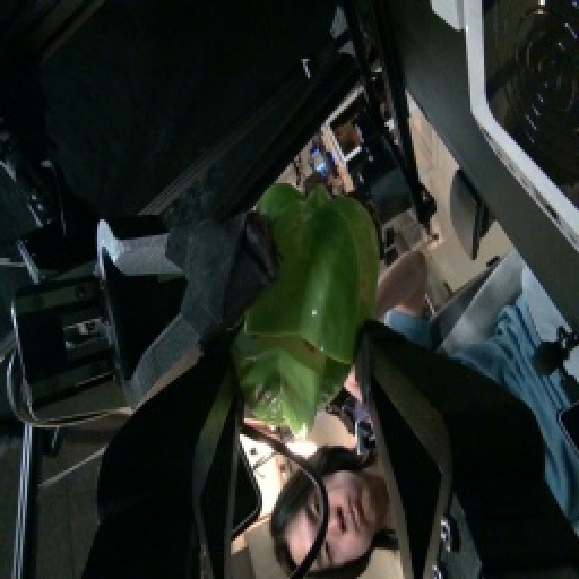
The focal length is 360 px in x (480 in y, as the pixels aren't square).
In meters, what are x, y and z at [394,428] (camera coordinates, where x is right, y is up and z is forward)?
(0.033, -0.034, 0.115)

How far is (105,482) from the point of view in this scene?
0.071m

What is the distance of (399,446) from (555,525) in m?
0.048

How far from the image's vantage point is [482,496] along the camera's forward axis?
7.0cm

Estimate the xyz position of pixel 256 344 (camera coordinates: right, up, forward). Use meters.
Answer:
(-0.011, -0.013, 0.113)

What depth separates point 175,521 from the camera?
0.070 metres

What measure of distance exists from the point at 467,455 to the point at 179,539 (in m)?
0.058

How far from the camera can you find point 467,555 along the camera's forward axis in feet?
0.236

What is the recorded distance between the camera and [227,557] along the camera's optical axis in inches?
3.94

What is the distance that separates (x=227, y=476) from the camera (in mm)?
108

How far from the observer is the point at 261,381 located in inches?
4.53

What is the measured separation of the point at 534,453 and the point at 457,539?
21 millimetres

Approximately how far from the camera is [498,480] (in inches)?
2.81

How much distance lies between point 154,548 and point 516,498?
0.071 metres

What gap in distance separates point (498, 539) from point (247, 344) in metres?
0.075

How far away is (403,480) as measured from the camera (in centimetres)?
10.6

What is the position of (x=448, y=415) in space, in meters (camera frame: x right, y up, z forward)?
(0.034, -0.021, 0.077)

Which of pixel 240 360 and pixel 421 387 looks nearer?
pixel 421 387
